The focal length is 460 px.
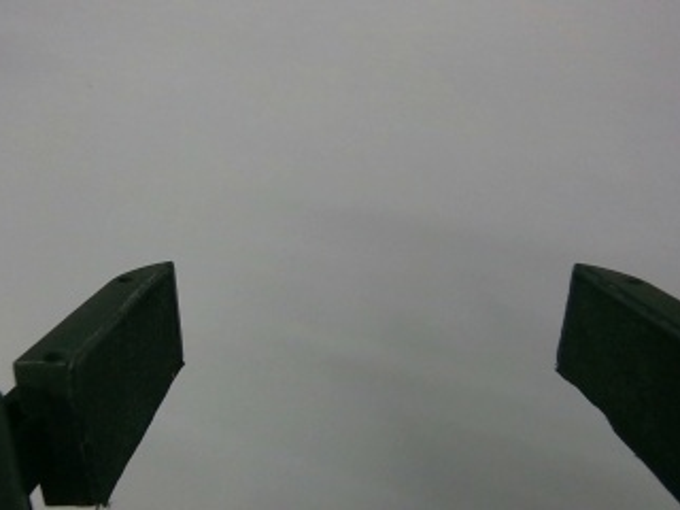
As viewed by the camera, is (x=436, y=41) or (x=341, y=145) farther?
(x=436, y=41)

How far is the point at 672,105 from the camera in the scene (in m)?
0.228

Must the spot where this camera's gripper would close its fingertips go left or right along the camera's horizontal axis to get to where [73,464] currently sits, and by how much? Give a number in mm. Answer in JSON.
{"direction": "left", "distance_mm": 43}

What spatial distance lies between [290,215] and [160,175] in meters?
0.067

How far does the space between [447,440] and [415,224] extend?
8.3 centimetres

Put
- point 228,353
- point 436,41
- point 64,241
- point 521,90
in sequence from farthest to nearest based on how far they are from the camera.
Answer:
point 436,41 → point 521,90 → point 64,241 → point 228,353

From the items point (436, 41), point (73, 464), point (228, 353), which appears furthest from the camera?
point (436, 41)

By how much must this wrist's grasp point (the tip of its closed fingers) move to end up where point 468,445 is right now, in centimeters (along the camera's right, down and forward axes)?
(3.1, 4.8, 2.1)

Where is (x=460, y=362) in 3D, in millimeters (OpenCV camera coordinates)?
(38, 34, 149)

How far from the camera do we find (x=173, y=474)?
13.0 cm

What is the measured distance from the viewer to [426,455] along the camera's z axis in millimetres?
132

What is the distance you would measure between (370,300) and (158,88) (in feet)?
0.590

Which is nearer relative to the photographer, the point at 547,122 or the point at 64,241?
the point at 64,241

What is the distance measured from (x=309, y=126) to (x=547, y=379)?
15.3 centimetres

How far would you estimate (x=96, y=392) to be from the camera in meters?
0.065

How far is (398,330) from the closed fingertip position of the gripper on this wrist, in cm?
5.0

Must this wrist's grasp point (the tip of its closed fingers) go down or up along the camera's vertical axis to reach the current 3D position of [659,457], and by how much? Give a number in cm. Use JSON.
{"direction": "down", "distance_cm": 2.6}

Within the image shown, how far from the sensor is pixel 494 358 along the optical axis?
0.149 meters

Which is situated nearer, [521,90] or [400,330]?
[400,330]

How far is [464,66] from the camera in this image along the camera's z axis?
255 mm

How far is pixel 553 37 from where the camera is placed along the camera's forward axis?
0.891 ft

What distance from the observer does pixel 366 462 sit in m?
0.131

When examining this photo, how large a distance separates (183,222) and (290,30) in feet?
0.533

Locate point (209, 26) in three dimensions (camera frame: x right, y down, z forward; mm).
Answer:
(-84, -148, 295)

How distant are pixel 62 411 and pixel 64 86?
25.9 centimetres

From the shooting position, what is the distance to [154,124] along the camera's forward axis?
0.232m

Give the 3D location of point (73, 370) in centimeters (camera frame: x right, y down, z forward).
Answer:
(-3.6, 1.5, 6.0)
